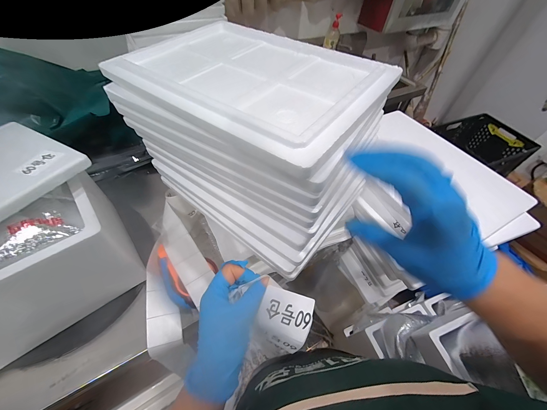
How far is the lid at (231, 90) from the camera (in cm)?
35.6
